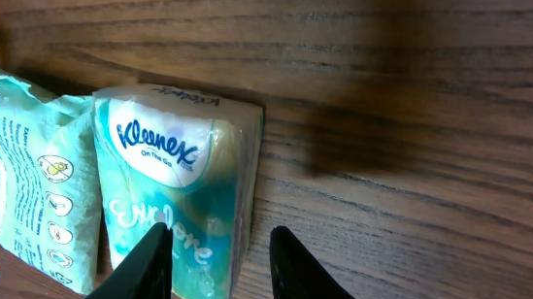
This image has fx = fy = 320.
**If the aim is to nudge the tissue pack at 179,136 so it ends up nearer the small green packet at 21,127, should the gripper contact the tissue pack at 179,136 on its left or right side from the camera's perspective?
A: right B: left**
A

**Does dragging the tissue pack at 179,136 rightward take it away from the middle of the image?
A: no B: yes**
A

